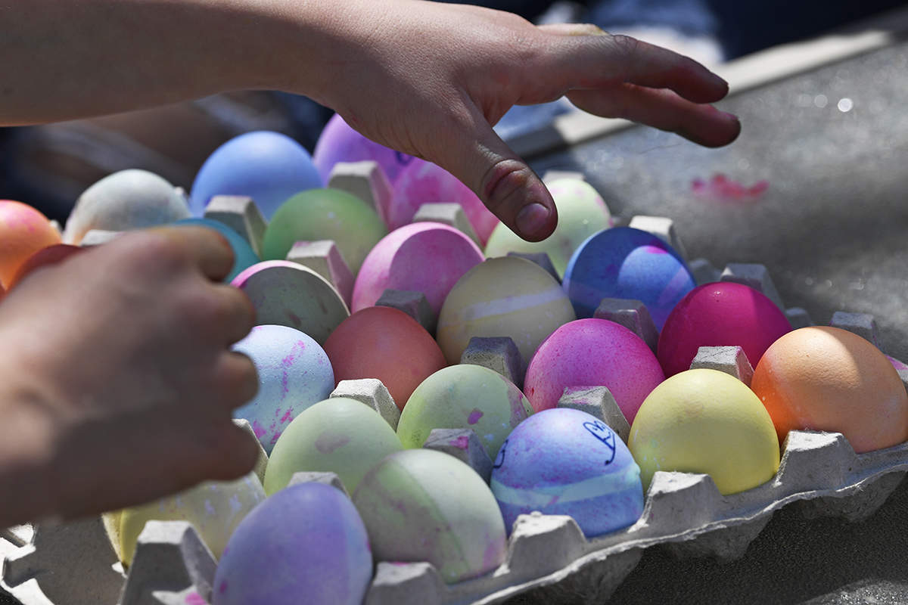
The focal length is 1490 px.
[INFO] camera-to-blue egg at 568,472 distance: 0.445 meters
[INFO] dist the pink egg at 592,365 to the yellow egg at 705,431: 0.052 meters
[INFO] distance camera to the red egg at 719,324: 0.513 meters
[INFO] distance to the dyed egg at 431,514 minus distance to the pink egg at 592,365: -0.072 meters
